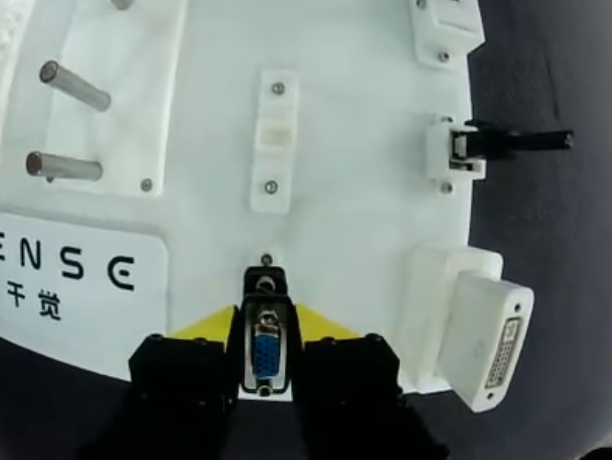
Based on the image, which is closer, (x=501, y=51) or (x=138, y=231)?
(x=138, y=231)

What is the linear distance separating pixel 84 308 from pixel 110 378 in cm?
4.3

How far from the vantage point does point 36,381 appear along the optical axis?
0.132 meters

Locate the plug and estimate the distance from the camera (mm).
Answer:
(264, 361), 93 mm

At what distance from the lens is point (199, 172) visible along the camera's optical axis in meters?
0.127

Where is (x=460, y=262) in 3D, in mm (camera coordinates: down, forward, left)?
(13, 114, -59)

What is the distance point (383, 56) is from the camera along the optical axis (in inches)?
5.13

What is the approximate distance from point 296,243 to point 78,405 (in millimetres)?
161

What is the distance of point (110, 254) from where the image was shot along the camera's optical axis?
4.86 inches

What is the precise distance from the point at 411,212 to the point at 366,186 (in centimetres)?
2.4

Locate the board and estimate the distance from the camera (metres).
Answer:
[344, 33], 0.127 metres

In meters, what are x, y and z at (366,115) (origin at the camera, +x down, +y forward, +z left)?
(-0.048, 0.133, -0.026)

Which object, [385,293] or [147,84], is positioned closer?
[147,84]

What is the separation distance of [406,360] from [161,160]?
0.438 ft

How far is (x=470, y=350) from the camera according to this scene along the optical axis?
0.098 m

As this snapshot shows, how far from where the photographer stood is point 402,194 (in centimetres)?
13.9

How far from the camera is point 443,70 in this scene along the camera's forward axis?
13.4 cm

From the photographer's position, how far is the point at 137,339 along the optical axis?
0.130 metres
